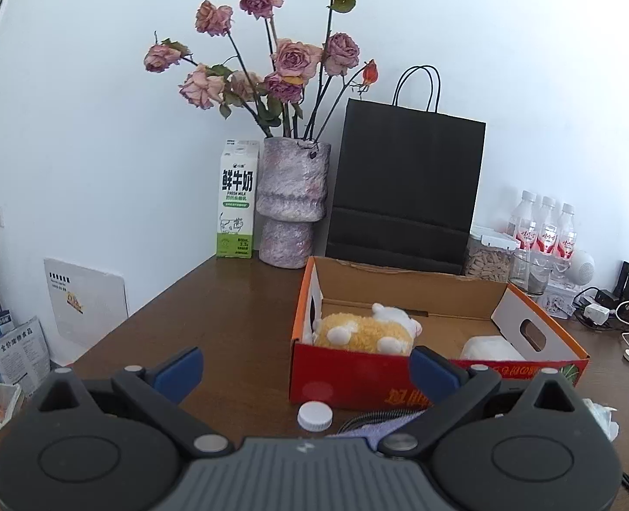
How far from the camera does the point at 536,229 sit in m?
0.573

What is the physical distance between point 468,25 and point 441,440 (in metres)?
0.778

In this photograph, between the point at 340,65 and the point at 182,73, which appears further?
the point at 182,73

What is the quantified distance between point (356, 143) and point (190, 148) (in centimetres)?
39.3

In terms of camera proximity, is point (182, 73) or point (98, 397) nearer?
point (98, 397)

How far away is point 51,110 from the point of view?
27.85 inches

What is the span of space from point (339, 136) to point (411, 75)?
8.09 inches

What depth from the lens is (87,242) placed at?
808mm

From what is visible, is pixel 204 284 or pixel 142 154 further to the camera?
pixel 142 154

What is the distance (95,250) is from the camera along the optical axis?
811 millimetres

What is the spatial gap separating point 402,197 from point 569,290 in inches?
15.77

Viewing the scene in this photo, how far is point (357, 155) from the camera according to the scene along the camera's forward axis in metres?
0.541

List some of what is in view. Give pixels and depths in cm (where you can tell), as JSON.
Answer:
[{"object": "white bottle cap", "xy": [315, 416], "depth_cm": 25.0}, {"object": "purple cloth", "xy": [379, 432]}, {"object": "black paper bag", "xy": [405, 190], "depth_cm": 54.1}, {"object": "milk carton", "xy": [239, 199], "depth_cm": 60.3}, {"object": "clear plastic tub", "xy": [489, 349]}]

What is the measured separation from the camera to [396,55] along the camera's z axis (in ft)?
1.864

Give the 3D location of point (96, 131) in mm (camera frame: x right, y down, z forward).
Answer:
(-606, -355, 707)

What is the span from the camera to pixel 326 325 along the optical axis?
0.317 metres

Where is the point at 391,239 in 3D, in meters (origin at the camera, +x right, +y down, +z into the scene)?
(0.136, -0.029, 0.567)

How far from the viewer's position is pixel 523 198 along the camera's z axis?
0.573m
